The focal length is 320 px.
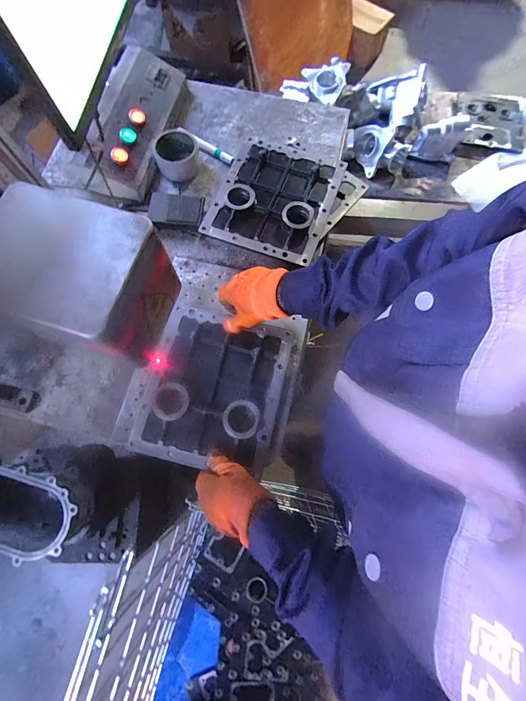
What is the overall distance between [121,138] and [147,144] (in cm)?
5.1

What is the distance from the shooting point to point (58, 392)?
0.523 meters

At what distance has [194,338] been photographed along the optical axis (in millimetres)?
512

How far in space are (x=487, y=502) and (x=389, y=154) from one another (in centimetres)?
105.1

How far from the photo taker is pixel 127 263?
0.727 ft

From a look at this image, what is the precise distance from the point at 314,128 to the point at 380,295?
54.6 cm

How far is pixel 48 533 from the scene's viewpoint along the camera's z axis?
0.684 m

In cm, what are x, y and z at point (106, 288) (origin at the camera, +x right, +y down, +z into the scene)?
(-10.7, -4.2, 21.6)

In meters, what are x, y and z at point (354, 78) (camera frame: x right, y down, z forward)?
(0.581, -1.728, 2.012)

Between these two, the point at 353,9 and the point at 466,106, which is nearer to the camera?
the point at 466,106

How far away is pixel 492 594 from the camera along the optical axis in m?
0.143

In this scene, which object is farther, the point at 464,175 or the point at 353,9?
the point at 353,9

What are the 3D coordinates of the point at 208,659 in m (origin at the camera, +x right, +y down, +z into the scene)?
(-0.159, 0.910, 0.934)

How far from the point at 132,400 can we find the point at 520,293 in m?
0.507

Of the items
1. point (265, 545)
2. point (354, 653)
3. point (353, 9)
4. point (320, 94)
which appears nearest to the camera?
point (354, 653)

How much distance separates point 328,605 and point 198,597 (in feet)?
2.440

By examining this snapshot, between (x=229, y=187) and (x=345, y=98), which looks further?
(x=345, y=98)

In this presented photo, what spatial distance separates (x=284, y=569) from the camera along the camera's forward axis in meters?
0.335

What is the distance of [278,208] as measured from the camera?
0.577 m

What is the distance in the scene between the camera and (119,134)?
1.960 ft

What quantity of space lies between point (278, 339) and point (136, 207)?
14.81 inches

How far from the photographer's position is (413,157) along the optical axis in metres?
0.990

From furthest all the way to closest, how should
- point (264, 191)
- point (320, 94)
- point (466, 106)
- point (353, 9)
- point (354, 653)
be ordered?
point (353, 9)
point (466, 106)
point (320, 94)
point (264, 191)
point (354, 653)
